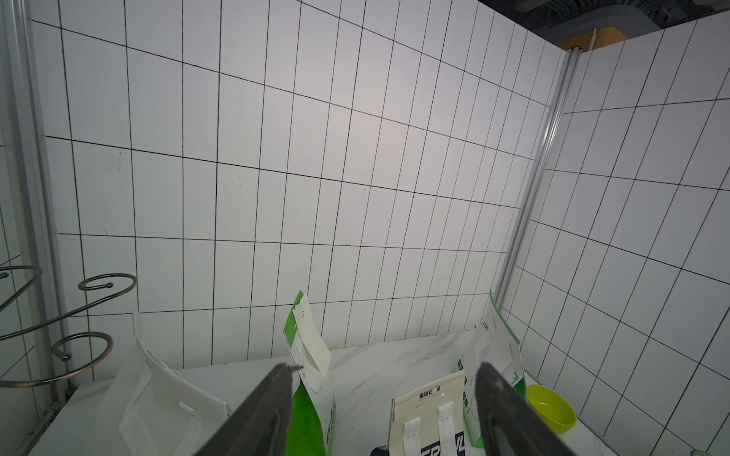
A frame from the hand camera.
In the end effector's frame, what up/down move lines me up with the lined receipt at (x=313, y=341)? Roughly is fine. 29 cm down
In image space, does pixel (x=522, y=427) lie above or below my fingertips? Below
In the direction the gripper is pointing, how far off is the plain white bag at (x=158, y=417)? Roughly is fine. Approximately 12 cm
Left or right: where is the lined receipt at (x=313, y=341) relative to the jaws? Left
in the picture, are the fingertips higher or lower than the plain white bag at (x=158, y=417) Higher
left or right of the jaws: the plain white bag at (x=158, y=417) Left
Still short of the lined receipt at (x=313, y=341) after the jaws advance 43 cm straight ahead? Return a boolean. False
